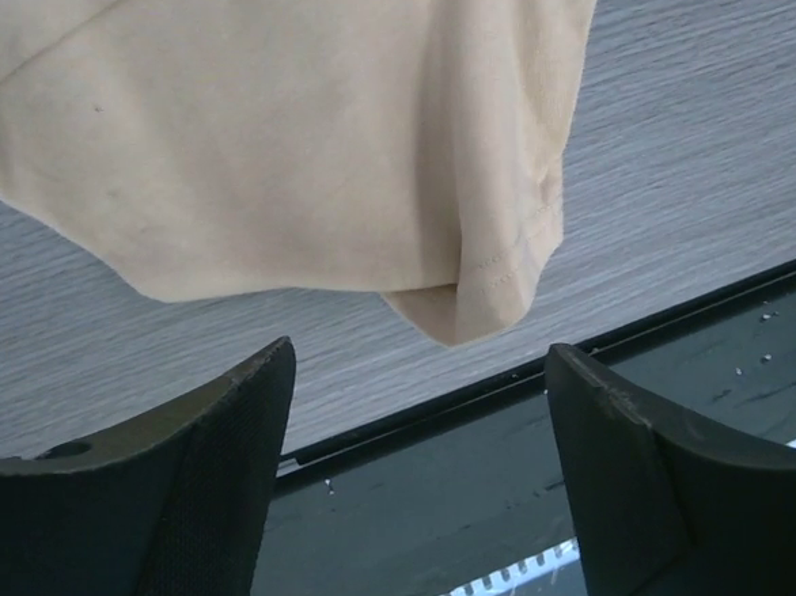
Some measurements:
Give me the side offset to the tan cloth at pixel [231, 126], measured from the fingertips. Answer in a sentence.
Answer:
It comes to 0.061 m to the left.
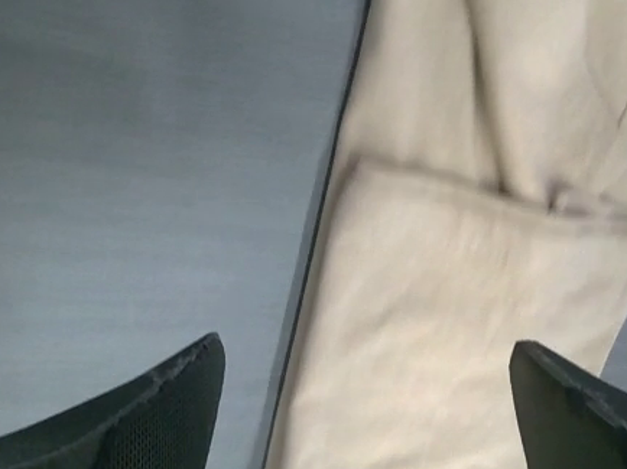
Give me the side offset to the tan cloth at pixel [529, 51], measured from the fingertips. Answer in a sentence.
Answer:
It comes to 0.075 m to the right.
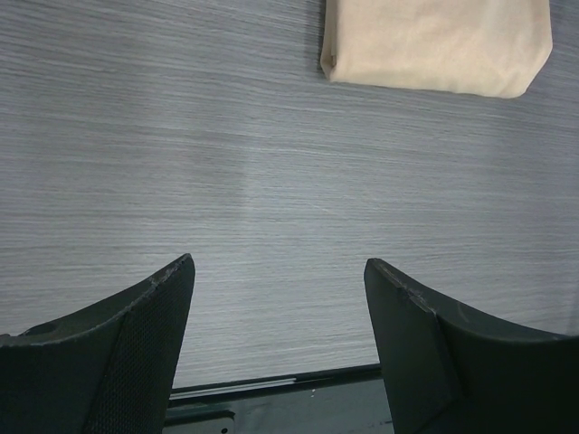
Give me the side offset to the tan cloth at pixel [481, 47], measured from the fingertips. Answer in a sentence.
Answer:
It comes to 0.167 m to the right.
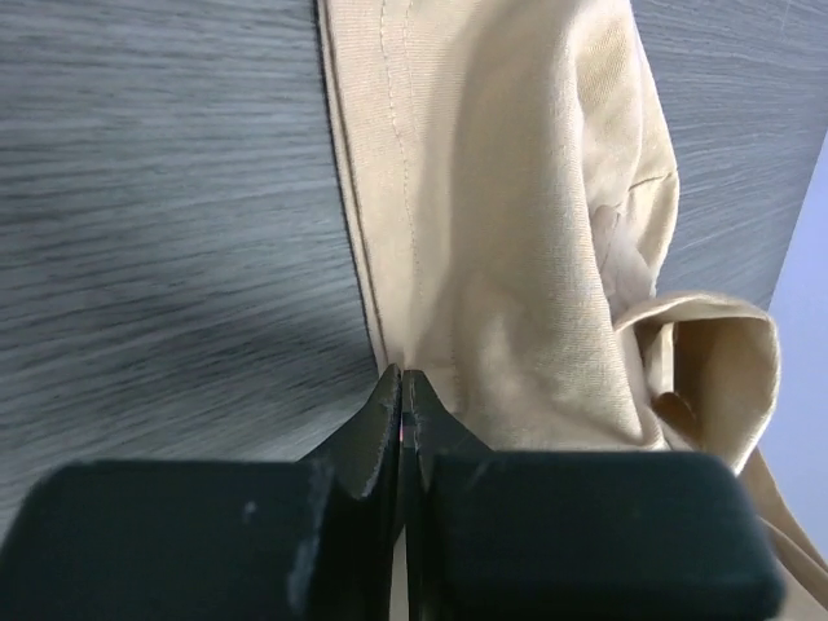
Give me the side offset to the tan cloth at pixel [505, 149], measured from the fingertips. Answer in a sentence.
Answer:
It comes to 0.027 m to the right.
